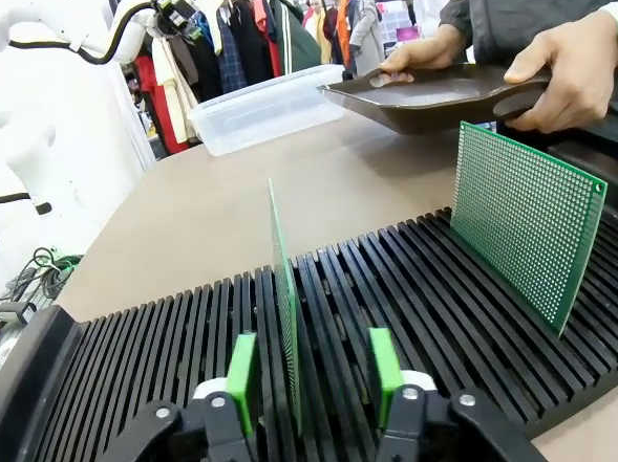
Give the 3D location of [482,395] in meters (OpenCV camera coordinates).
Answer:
(0.057, 0.054, 0.108)

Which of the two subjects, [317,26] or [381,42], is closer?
[381,42]

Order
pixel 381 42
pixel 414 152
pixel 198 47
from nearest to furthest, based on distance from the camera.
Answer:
1. pixel 414 152
2. pixel 198 47
3. pixel 381 42

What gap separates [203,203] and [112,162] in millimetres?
1573

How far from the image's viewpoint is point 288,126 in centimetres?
73.2

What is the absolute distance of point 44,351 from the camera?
216 millimetres

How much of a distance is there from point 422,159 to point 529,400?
1.085ft

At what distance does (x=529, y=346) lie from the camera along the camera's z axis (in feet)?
0.491

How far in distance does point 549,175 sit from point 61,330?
0.334 meters

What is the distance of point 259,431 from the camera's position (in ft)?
0.507

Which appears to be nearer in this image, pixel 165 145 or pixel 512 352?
pixel 512 352

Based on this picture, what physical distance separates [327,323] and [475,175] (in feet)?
0.411

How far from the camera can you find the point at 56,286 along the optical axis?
680 mm

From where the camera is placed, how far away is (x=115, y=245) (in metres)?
0.450

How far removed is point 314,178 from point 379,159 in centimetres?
8.4

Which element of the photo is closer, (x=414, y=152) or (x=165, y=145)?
(x=414, y=152)

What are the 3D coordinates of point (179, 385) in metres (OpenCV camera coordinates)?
(-0.069, 0.082, 0.183)

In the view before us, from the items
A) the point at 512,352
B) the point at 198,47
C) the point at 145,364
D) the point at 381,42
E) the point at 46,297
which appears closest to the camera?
the point at 512,352

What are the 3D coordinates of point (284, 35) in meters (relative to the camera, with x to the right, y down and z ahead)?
(-0.116, -0.952, 1.667)

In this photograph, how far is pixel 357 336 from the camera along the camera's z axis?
0.190 metres

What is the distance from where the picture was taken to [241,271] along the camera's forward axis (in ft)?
0.963

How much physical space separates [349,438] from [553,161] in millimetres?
149

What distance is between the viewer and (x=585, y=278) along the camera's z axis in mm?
168
